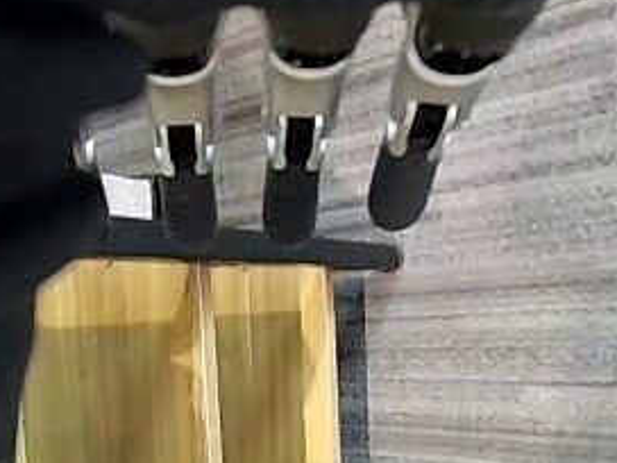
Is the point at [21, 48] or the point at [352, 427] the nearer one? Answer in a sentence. Of the point at [352, 427] and the point at [21, 48], the one nearer the lens is the point at [21, 48].
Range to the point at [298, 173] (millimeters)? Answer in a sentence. The range from the camera to the point at [298, 173] is 172 millimeters.
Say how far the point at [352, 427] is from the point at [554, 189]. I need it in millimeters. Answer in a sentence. Going straight from the point at [352, 427] to the point at [554, 189] covers 273 millimeters.
